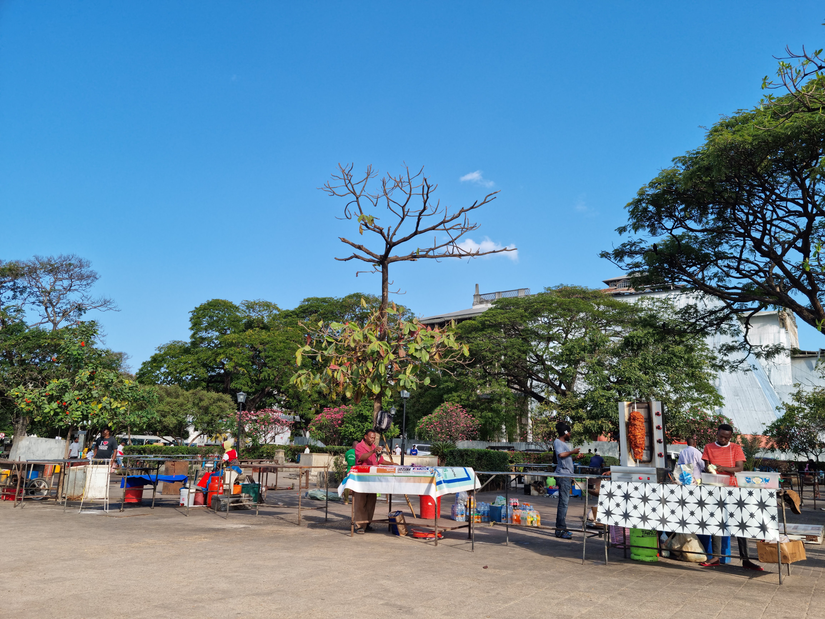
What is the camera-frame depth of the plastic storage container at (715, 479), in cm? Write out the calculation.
Opposite edges: (701, 478), (729, 480)
True span parallel to the image plane ≈ 35.2 cm
Span in pixels = sqrt((729 - 701)^2 + (480 - 478)^2) = 28 px
Focal length ≈ 610 px
Depth = focal length * true span / span in pixels = 610 * 35.2 / 28 = 766.9 cm
